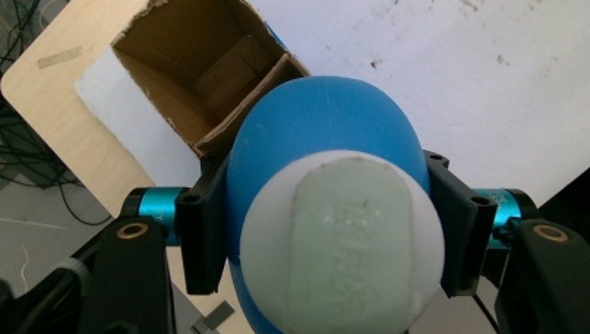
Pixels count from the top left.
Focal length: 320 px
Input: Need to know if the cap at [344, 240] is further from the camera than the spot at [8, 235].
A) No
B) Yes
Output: A)
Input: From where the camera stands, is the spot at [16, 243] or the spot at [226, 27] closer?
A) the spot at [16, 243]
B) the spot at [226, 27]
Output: B)
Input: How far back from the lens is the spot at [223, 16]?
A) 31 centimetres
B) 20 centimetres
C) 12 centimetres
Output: A)
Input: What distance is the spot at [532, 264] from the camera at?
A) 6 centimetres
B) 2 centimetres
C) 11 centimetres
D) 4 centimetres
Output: A)
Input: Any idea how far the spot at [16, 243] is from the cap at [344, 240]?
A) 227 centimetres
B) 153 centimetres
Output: B)
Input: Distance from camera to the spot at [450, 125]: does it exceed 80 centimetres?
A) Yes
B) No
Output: B)
